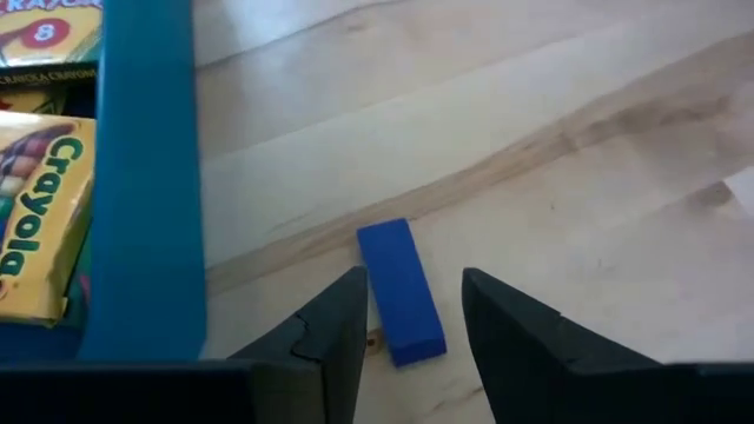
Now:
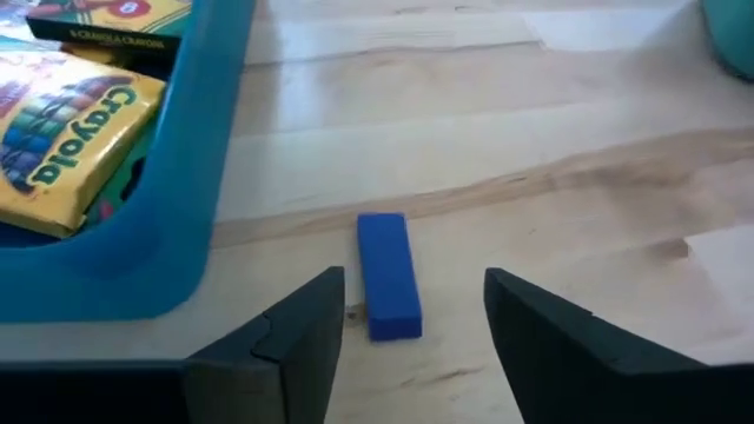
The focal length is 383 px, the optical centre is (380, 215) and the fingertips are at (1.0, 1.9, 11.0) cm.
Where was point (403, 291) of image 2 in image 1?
[418, 309]
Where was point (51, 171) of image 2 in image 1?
[13, 260]
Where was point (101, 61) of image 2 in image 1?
[35, 107]
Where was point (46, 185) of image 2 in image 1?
[13, 277]
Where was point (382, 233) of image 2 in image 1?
[386, 244]
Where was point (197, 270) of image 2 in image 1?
[199, 329]
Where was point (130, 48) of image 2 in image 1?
[62, 83]
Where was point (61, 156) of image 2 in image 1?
[20, 239]
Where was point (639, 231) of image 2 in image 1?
[673, 181]
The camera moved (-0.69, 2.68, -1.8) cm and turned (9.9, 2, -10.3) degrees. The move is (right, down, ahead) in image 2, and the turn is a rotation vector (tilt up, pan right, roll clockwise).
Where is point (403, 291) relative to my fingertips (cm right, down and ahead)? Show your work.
Match in image 1: (418, 309)
Lens distortion: small
Without the rotation = (418, 309) rotated by (-9.9, -2, 10.3) degrees = (382, 387)
Disparity in y = 387 - 291 = 96 px
Pixels from centre = 387 - 215 = 172 px
Depth = (focal length × move down - pixels from centre × move ahead) / disparity = (383 × 2.68 - 172 × (-1.8)) / 96 = (1026.44 - (-309.6)) / 96 = 1336.04 / 96 = 13.9 cm
Right of the camera = (x - centre x) × depth / focal length = (403 - 380) × 13.9 / 383 = 0.8 cm
Down from the camera = (y - centre y) × depth / focal length = (291 - 215) × 13.9 / 383 = 2.8 cm
Offset = (right, down, depth) - fingertips = (0.8, 2.8, 13.9) - (1.0, 1.9, 11.0) = (-0.2, 0.9, 2.9) cm
Would the fingertips close on that exact spot? no
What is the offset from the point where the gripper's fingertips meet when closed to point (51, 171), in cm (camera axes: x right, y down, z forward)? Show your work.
Match in image 1: (13, 260)
Lens distortion: small
Without the rotation = (13, 260) rotated by (-9.9, -2, 10.3) degrees = (-30, 259)
Disparity in y = 259 - 171 = 88 px
Pixels from centre = 259 - 215 = 44 px
Depth = (focal length × move down - pixels from centre × move ahead) / disparity = (383 × 2.68 - 44 × (-1.8)) / 88 = (1026.44 - (-79.2)) / 88 = 1105.64 / 88 = 12.6 cm
Right of the camera ≈ -11.0 cm
Down from the camera ≈ -1.5 cm
Offset = (right, down, depth) - fingertips = (-11.0, -1.5, 12.6) - (1.0, 1.9, 11.0) = (-12.0, -3.4, 1.6) cm
Would the fingertips close on that exact spot? no
